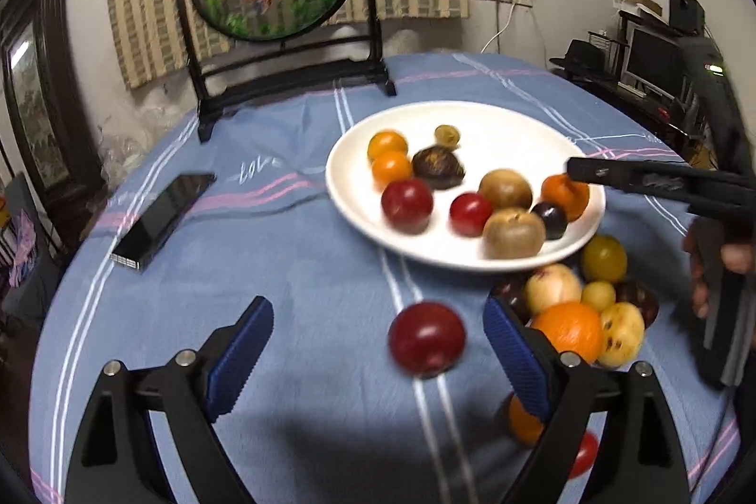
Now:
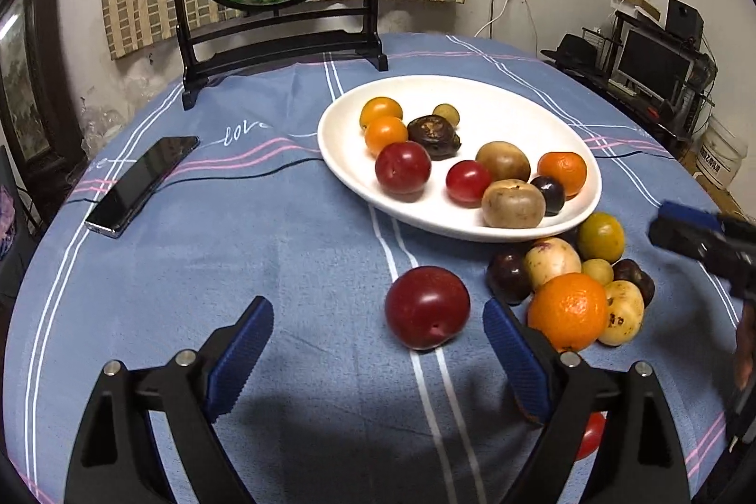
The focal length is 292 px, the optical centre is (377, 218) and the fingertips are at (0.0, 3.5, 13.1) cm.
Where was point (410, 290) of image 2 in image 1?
[413, 321]
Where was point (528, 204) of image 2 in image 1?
[526, 234]
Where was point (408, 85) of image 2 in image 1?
[415, 113]
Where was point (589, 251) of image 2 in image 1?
[592, 273]
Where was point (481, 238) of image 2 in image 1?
[482, 271]
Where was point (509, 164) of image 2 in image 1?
[510, 193]
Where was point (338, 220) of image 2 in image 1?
[347, 256]
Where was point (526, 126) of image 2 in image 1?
[530, 147]
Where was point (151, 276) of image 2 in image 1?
[173, 310]
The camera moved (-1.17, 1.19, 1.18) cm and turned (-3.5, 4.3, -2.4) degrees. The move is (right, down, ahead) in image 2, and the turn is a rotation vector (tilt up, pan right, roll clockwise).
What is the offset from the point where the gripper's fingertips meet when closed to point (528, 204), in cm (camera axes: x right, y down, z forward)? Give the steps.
In image 1: (526, 234)
Lens distortion: large, but it mostly cancels out here
Corrected for the turn = (526, 234) rotated by (3.5, -4.3, 2.4) degrees = (499, 221)
Parallax in x = 499 - 528 = -29 px
Pixels from centre = 499 - 377 = 122 px
Depth = (focal length * move right - pixels from centre * move ahead) / parallax = (292 * (-1.17) - 122 * 1.18) / (-29) = (-341.64 - 143.96) / (-29) = -485.6 / (-29) = 16.7 cm
Right of the camera: about 9.5 cm
Down from the camera: about -0.9 cm
From the fingertips = (right, down, depth) - fingertips = (9.5, -0.9, 16.7) - (0.0, 3.5, 13.1) = (9.5, -4.4, 3.6) cm
Between the fingers? no
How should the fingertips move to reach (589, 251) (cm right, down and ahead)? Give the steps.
In image 1: (592, 273)
Lens distortion: large, but it mostly cancels out here
Corrected for the turn = (592, 273) rotated by (3.5, -4.3, 2.4) degrees = (556, 260)
Parallax in x = 556 - 589 = -33 px
Pixels from centre = 556 - 377 = 179 px
Depth = (focal length * move right - pixels from centre * move ahead) / parallax = (292 * (-1.17) - 179 * 1.18) / (-33) = (-341.64 - 211.22) / (-33) = -552.86 / (-33) = 16.8 cm
Right of the camera: about 15.2 cm
Down from the camera: about 2.4 cm
From the fingertips = (right, down, depth) - fingertips = (15.2, 2.4, 16.8) - (0.0, 3.5, 13.1) = (15.2, -1.1, 3.7) cm
Between the fingers? no
